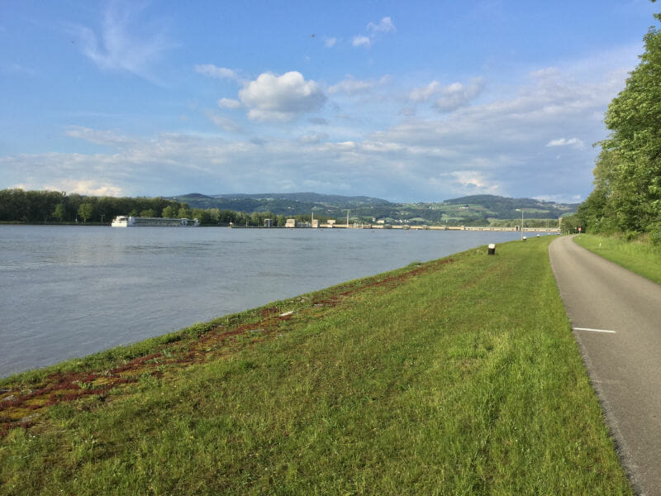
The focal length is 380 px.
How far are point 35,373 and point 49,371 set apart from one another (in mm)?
246

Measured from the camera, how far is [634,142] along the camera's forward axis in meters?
24.0

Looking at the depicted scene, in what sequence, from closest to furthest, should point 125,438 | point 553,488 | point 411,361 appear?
point 553,488, point 125,438, point 411,361

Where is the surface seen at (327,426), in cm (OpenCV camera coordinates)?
(-4, 237, 504)

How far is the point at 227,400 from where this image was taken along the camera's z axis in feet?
19.5

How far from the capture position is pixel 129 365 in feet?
26.9

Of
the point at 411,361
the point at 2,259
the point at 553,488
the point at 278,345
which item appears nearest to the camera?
the point at 553,488

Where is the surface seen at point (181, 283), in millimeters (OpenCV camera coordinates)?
(-9274, 2184, 23531)

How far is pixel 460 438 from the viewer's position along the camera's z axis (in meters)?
4.74

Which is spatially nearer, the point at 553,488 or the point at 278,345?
the point at 553,488

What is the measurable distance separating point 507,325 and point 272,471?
818 cm

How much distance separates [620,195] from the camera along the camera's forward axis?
3644 cm

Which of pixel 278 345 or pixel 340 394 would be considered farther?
pixel 278 345

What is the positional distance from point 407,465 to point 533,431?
1921 mm

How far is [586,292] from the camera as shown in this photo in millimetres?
16312

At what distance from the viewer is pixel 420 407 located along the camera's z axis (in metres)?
5.57

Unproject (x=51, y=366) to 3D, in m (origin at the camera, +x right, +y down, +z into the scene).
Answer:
(-6.29, 2.68, 8.54)

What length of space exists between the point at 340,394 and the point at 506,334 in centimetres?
513

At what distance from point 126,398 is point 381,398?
4214mm

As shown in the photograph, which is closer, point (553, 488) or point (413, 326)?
point (553, 488)

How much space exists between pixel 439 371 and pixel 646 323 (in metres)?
8.07

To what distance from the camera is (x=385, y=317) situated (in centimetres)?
1146

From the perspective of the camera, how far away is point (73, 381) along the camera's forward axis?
7324mm
